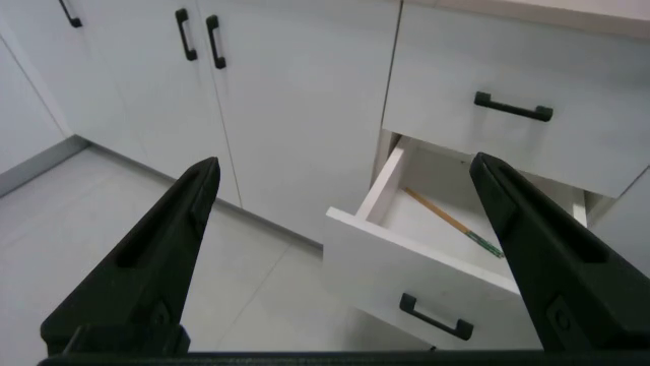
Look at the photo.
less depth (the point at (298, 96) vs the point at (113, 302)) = The point at (113, 302)
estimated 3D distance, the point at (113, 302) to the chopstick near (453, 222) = 67.9 cm
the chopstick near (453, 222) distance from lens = 67.4 cm
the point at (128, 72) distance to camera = 83.7 cm
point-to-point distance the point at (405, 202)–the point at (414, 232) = 7.4 cm
